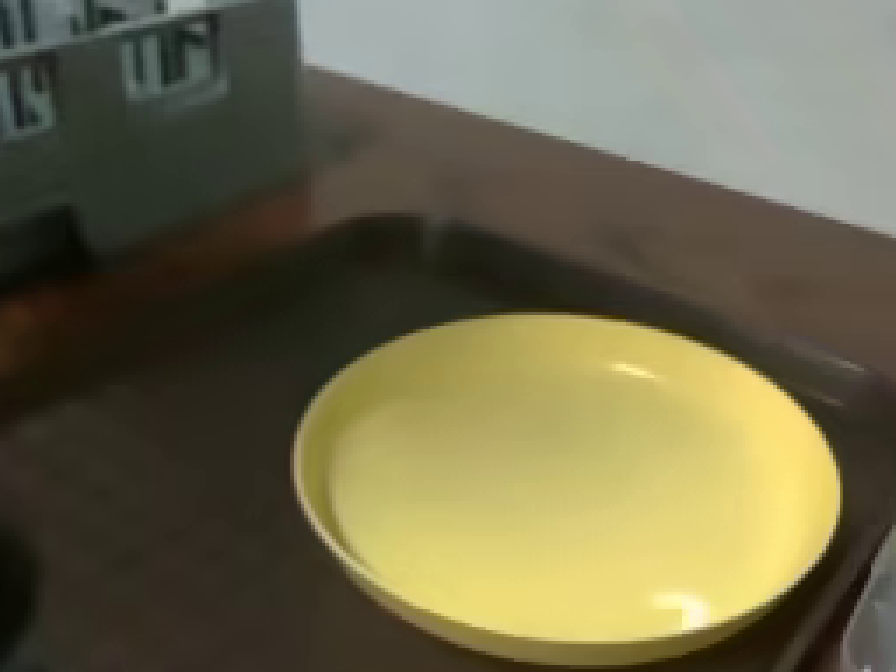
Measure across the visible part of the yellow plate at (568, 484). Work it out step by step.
Real size ≈ 18.1 cm
Edge pixels: (299, 490), (838, 490)
Size in the image = 838 − 299 = 539 px
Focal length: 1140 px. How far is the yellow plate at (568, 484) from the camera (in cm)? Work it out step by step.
Depth = focal length × real size / size in the image = 1140 × 18.1 / 539 = 38.3 cm
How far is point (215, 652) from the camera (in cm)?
32.2
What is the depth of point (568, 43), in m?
0.69
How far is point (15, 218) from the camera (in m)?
0.48
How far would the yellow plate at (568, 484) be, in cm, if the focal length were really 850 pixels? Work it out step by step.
Depth = focal length × real size / size in the image = 850 × 18.1 / 539 = 28.5 cm
